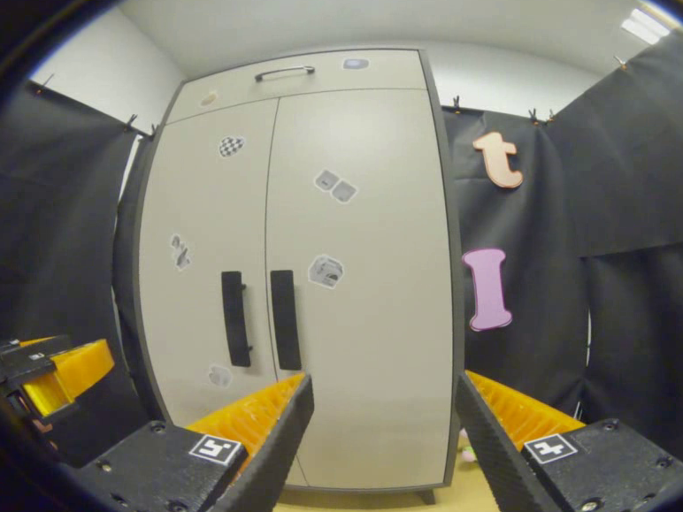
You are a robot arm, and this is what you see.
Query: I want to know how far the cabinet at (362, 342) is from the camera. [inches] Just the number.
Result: 14
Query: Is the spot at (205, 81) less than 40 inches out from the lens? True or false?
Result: true
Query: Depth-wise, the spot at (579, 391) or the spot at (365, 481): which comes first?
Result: spot at (365, 481)
